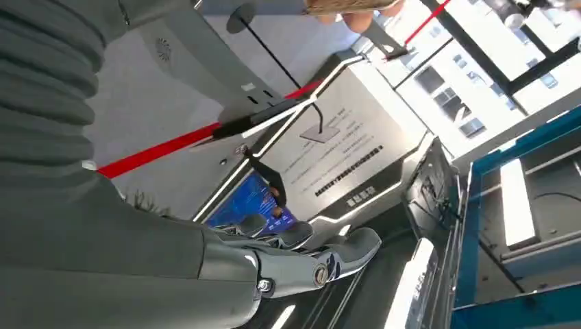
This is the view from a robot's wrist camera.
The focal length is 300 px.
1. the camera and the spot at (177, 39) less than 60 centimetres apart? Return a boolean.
False
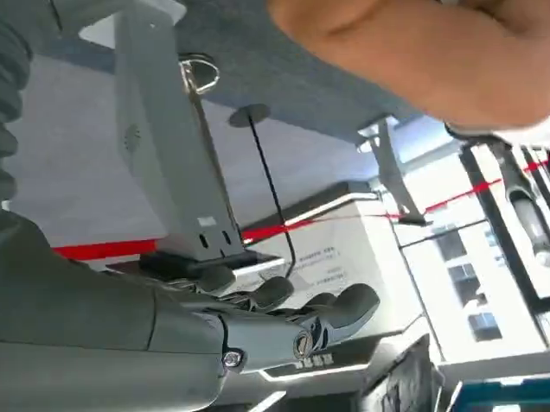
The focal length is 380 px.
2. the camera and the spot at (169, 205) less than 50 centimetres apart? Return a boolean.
False
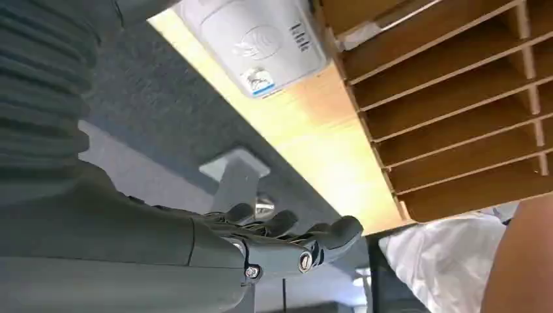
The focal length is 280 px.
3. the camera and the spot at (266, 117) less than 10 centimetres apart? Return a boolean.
False
